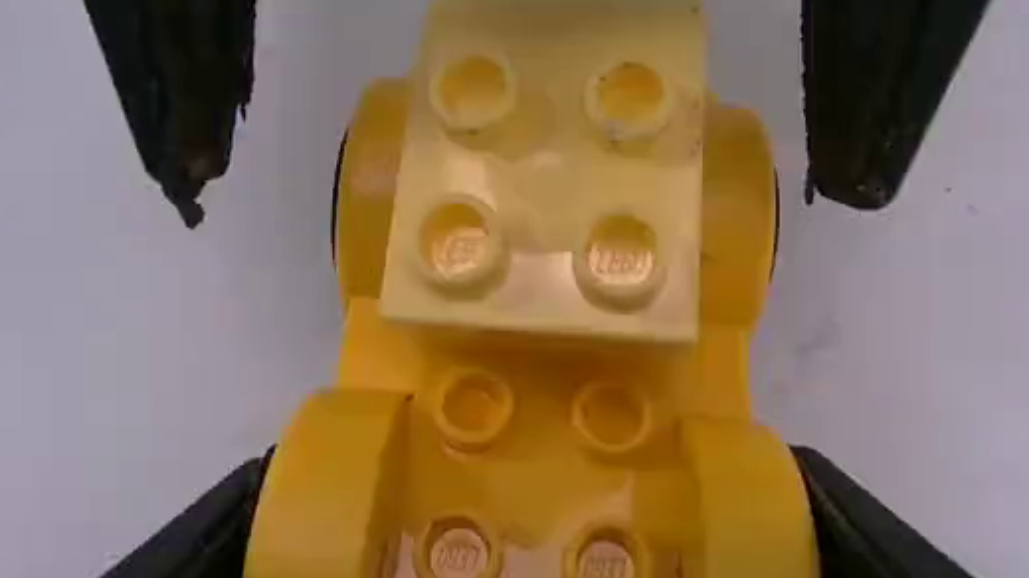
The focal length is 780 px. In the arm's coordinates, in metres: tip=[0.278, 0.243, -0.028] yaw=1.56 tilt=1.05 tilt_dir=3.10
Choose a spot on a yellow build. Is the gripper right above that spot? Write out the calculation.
Yellow build: pixel (535, 485)
Spot straight below the gripper: (536, 497)
Gap right in the image ≈ -0.001 m
Gap up in the image ≈ -0.001 m
Image right, in the arm's axes = (cos(yaw), sin(yaw)) = (cos(1.56), sin(1.56)) = (0.011, 1.000)
Image up, in the arm's axes = (-sin(yaw), cos(yaw)) = (-1.000, 0.011)
Move = gap right × image right + gap up × image up = -0.001 × (0.011, 1.000) + (-0.001) × (-1.000, 0.011) = (0.001, -0.001) m
Goal = tip + move = (0.278, 0.243) + (0.001, -0.001) = (0.279, 0.242) m
Length of the move = √(0.001² + (-0.001)²) = 0.001 m
Lined up (within 0.02 m)? 0.001 < 0.02, so yes
